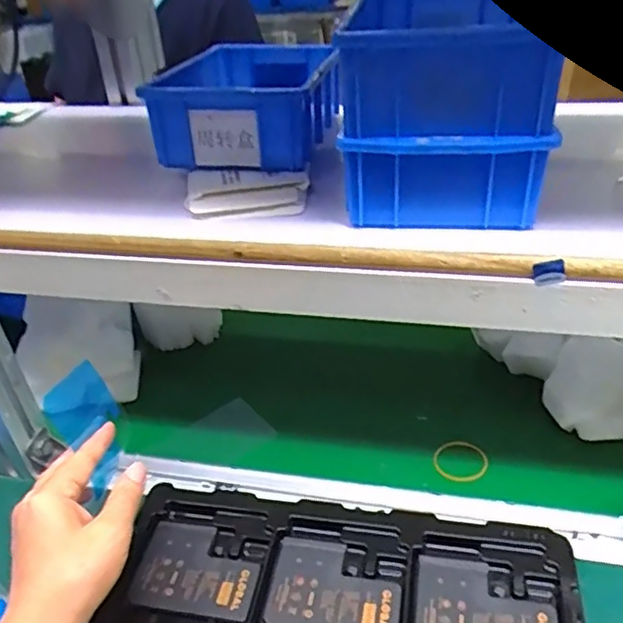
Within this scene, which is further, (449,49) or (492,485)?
(492,485)

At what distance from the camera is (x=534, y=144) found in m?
0.352

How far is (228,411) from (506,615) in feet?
1.012

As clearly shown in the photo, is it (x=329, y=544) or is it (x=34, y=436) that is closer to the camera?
(x=329, y=544)

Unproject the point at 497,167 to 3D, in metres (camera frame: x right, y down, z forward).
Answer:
(0.111, -0.086, 0.365)

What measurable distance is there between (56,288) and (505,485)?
0.409 metres

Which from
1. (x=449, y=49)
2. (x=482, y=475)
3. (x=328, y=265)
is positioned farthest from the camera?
(x=482, y=475)

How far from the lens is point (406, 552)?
1.425 ft

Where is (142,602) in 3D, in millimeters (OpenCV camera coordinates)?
(-118, 202, 425)

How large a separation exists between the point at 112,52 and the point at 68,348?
301 millimetres

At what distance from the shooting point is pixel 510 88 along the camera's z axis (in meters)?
0.336

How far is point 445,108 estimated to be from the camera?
34.8 centimetres

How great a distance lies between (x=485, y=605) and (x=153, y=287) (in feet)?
1.034

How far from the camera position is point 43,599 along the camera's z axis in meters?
0.349

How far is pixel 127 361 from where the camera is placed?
62.1 cm

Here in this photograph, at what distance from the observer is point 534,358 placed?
0.571 m

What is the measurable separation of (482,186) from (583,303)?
0.094 meters

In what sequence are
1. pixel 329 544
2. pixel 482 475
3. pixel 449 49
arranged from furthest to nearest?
pixel 482 475, pixel 329 544, pixel 449 49

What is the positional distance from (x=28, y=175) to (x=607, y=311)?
65.7 centimetres

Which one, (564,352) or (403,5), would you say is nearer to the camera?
(403,5)

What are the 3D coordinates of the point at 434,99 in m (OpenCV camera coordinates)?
(0.069, -0.120, 0.345)

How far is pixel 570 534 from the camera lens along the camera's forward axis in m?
0.473

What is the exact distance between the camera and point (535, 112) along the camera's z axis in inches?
13.42
